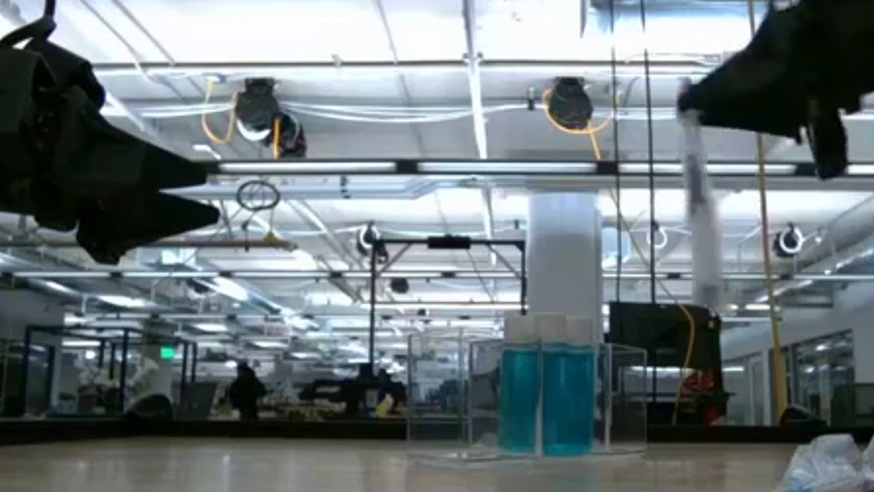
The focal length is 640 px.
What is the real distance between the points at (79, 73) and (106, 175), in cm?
9.8
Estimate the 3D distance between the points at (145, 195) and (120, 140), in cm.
7.8
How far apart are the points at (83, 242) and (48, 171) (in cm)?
8.2
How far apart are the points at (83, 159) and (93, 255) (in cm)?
11.3
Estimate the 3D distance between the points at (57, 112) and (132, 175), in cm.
4.6
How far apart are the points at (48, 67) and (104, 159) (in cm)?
5.3
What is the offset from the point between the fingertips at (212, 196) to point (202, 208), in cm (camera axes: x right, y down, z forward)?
-1.8, 0.3, 2.4
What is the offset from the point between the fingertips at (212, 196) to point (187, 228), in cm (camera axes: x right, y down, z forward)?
-2.7, 1.7, 2.0
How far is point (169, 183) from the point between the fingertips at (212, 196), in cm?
4.2
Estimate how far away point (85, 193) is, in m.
0.371
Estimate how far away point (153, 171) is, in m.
0.385
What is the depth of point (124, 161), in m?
0.379
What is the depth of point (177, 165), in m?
0.392
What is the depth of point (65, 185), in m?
0.357
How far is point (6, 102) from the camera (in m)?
0.321
